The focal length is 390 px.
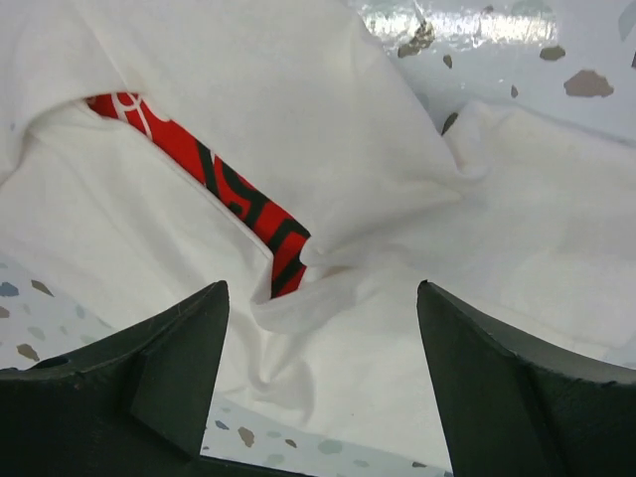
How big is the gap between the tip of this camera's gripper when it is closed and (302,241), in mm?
86

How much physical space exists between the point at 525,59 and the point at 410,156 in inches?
2.62

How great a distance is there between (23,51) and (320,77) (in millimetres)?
168

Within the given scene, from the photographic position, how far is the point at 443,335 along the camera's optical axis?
0.12 m

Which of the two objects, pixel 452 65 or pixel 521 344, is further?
pixel 452 65

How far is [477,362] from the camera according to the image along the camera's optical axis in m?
0.09

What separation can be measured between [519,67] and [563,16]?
0.03m

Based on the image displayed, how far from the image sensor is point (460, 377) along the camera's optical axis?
103 mm

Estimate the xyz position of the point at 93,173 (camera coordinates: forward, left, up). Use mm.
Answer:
(237, 142, 44)

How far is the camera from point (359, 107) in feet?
0.65

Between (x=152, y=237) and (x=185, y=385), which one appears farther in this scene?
(x=152, y=237)

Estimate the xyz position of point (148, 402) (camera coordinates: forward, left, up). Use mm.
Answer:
(82, 37, -33)

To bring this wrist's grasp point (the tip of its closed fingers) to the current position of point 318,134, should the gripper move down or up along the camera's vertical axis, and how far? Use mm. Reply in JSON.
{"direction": "up", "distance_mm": 76}

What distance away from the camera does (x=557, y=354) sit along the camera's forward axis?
7.9 centimetres

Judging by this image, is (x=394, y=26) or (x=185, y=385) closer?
(x=185, y=385)

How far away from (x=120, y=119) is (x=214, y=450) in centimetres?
25.8

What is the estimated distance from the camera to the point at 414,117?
0.639ft

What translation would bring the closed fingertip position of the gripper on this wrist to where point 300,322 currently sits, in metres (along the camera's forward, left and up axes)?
(0.093, 0.014, -0.030)

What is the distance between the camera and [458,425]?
0.10 m

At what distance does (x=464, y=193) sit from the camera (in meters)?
0.20

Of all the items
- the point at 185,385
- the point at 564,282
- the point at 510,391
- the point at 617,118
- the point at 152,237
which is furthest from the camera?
the point at 152,237

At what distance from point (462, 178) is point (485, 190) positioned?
14 millimetres

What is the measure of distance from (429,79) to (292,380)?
208mm

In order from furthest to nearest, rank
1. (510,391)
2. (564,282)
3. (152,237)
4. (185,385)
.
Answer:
(152,237)
(564,282)
(185,385)
(510,391)

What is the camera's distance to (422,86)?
0.620ft

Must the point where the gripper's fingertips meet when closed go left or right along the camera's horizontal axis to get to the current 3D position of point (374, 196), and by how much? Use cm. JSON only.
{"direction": "right", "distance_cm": 2.8}

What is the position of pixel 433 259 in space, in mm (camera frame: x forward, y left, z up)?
(222, -61, -9)
